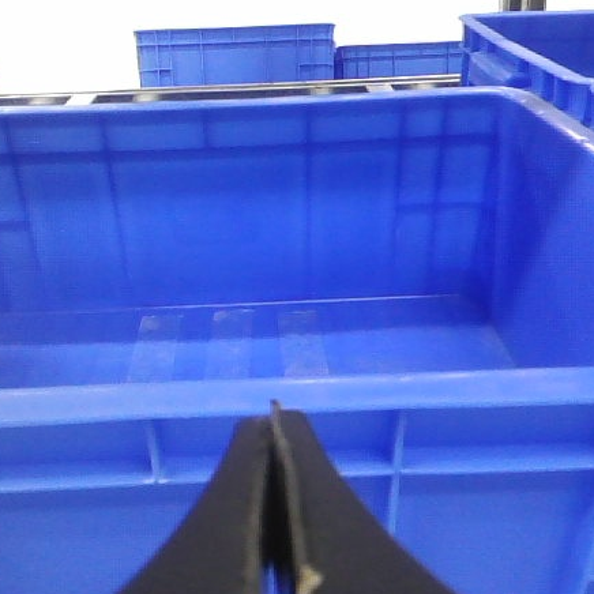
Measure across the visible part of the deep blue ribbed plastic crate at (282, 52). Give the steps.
True size ≈ 35.4 cm
Opposite edges: (137, 59), (333, 51)
Apparent size = sqrt((333 - 137)^2 + (59 - 51)^2) = 196 px
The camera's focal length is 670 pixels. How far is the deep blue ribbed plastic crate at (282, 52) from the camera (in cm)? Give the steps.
Distance from the camera = focal length * true size / apparent size = 670 * 35.4 / 196 = 121.0 cm
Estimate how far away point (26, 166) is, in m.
0.445
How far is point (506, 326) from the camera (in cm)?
43.8
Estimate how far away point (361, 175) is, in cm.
45.1
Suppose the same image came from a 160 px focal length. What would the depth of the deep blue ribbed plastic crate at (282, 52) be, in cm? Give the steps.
Distance from the camera = focal length * true size / apparent size = 160 * 35.4 / 196 = 28.9 cm
